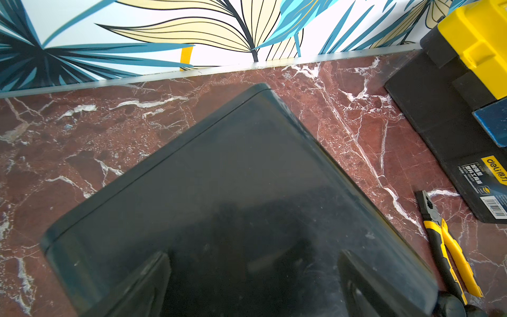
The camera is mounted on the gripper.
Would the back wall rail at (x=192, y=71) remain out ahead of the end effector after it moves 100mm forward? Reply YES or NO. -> YES
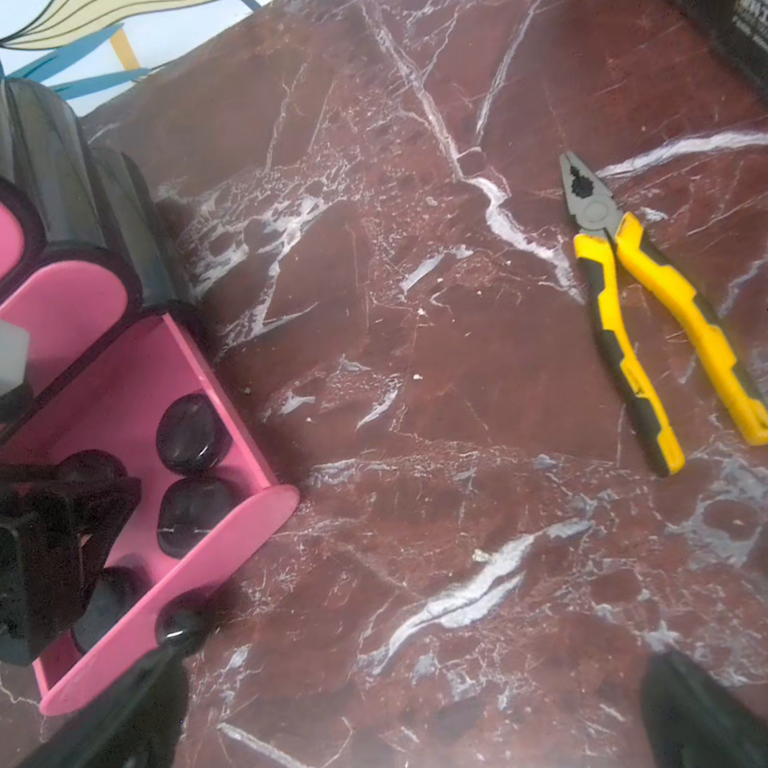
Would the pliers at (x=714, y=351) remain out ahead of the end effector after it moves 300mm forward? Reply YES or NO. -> NO
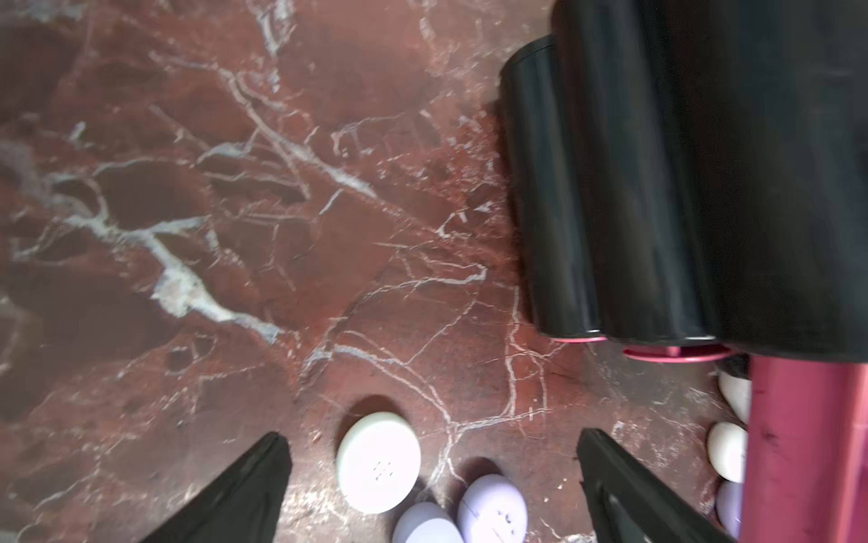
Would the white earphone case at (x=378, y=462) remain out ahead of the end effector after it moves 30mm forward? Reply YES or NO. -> YES
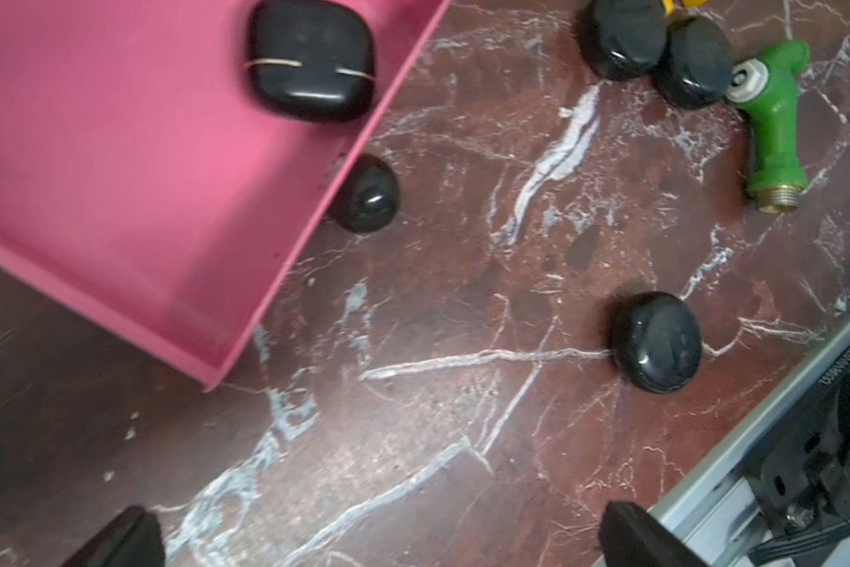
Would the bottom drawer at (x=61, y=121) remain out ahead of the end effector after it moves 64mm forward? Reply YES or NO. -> YES
